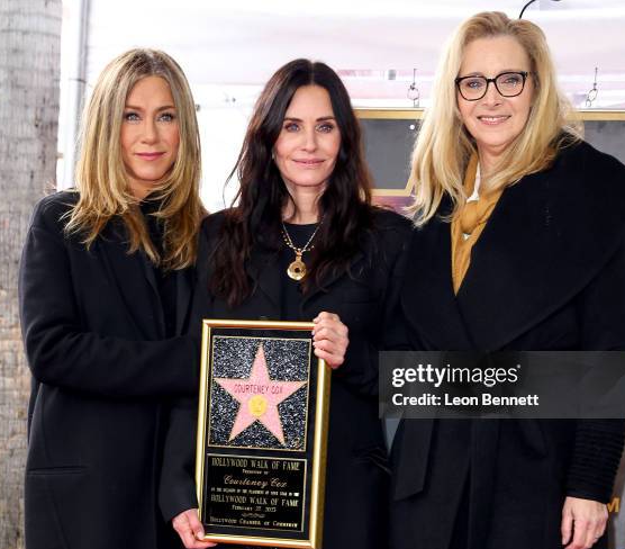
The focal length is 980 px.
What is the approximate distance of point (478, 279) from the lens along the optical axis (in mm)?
2654

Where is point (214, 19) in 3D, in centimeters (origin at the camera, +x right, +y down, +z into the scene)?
(-40, -103, 398)

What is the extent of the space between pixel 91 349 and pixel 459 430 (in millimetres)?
1058

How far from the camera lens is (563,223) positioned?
8.70ft

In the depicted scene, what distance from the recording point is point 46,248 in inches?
114

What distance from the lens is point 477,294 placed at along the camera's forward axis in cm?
265

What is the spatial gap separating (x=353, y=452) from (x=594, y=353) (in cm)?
71

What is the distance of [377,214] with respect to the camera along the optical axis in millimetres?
3001

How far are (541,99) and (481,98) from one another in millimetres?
165

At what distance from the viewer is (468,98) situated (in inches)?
111

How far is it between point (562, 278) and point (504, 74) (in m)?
0.62

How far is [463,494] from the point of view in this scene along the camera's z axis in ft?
8.56

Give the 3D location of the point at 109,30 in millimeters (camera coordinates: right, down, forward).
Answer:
(-838, -1005, 4064)

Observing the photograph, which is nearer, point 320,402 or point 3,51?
point 320,402

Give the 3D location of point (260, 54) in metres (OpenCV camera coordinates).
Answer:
(-0.21, -0.90, 4.04)

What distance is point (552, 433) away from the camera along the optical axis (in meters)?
2.57

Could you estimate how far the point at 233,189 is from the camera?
620cm

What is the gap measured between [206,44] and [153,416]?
5.86 feet

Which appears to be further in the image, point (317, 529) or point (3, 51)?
point (3, 51)

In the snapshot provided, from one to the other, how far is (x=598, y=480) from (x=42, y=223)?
5.71 ft
